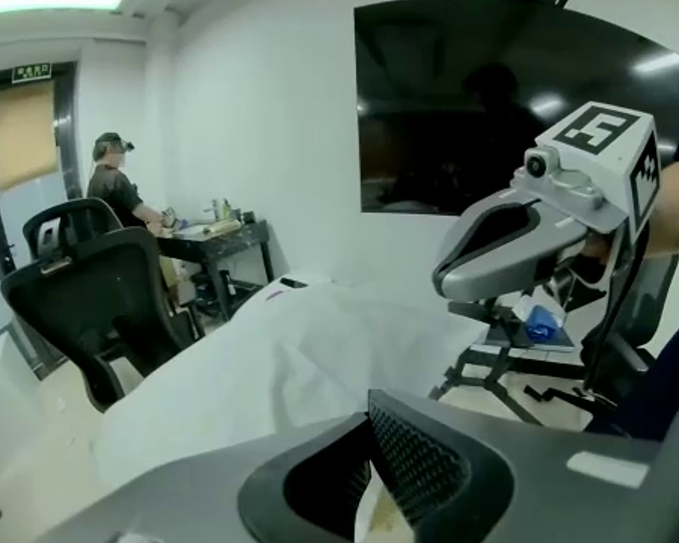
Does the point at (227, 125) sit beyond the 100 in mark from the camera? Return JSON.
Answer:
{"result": false}
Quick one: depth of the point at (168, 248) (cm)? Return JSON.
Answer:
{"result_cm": 139.2}
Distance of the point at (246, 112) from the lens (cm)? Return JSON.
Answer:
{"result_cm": 130.3}
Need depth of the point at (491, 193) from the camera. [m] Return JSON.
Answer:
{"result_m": 0.569}
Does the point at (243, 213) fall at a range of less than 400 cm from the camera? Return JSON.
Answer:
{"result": true}
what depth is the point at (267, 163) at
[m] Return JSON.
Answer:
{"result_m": 1.377}
